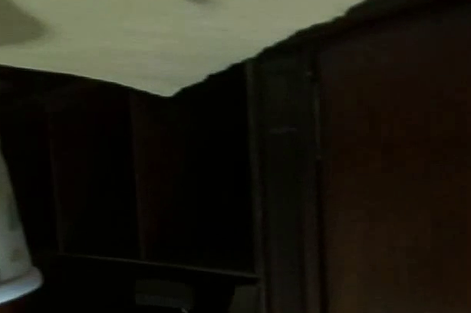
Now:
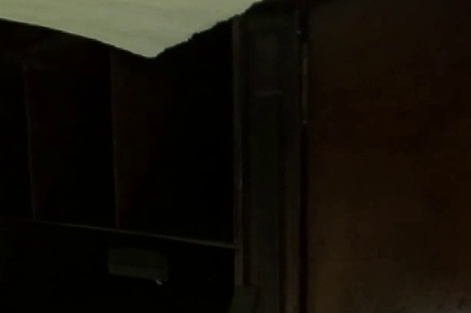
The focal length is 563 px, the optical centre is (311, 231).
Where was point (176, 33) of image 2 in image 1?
[191, 75]
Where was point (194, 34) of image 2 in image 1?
[209, 74]
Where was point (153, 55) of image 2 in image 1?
[170, 94]
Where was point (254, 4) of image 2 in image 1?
[265, 49]
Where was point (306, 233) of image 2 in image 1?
[324, 261]
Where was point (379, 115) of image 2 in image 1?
[389, 150]
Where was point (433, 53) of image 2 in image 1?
[438, 91]
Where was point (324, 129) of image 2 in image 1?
[337, 163]
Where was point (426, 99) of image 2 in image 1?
[433, 134]
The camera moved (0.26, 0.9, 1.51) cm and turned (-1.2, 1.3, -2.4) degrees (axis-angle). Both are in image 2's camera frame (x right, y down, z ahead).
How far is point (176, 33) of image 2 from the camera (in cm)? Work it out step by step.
Match in image 1: (191, 75)
Lens distortion: small
Corrected for the turn = (191, 75) rotated by (1.2, -1.3, 2.4) degrees = (184, 56)
Disparity in y = 56 - 33 = 23 px
Pixels from centre = 56 - 231 = -175 px
Depth = (focal length · move down - pixels from centre · move ahead) / disparity = (563 · 0.9 - (-175) · 1.51) / 23 = (506.7 - (-264.25)) / 23 = 770.95 / 23 = 33.5 cm
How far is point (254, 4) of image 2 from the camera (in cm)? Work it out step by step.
Match in image 1: (265, 49)
Lens distortion: small
Corrected for the turn = (265, 49) rotated by (1.2, -1.3, 2.4) degrees = (260, 33)
Disparity in y = 33 - 4 = 29 px
Pixels from centre = 33 - 231 = -198 px
Depth = (focal length · move down - pixels from centre · move ahead) / disparity = (563 · 0.9 - (-198) · 1.51) / 29 = (506.7 - (-298.98)) / 29 = 805.68 / 29 = 27.8 cm
